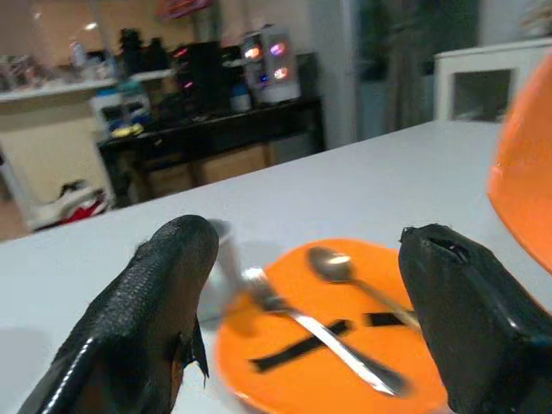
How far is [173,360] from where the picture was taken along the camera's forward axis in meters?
0.07

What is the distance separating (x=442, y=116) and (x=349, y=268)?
1205mm

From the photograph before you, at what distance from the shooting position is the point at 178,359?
0.236 ft

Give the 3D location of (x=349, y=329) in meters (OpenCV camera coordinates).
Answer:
(0.060, 0.103, 0.294)

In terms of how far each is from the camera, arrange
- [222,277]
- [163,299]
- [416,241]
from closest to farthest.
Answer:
1. [163,299]
2. [416,241]
3. [222,277]

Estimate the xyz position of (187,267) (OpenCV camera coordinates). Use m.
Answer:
(-0.021, 0.014, 0.080)

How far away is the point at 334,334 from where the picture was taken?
0.933 ft

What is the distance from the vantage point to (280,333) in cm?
29.9

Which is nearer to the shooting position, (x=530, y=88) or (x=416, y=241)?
(x=416, y=241)

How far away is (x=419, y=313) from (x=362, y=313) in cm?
22.9

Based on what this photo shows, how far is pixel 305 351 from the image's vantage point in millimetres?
278

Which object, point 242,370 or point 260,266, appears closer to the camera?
point 242,370

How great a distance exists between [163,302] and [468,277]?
0.195 ft

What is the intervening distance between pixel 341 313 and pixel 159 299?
0.27 meters

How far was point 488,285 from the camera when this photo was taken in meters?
0.07

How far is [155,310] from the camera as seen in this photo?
2.47 inches

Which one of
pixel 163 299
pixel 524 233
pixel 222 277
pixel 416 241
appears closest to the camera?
pixel 163 299

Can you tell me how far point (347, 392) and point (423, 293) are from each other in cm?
18.4

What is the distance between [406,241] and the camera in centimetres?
9.8

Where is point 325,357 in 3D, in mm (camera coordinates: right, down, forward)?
(36, 116, 270)

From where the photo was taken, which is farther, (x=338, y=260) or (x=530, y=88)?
(x=338, y=260)

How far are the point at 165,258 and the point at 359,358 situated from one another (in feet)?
0.76

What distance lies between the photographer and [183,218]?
0.09 meters
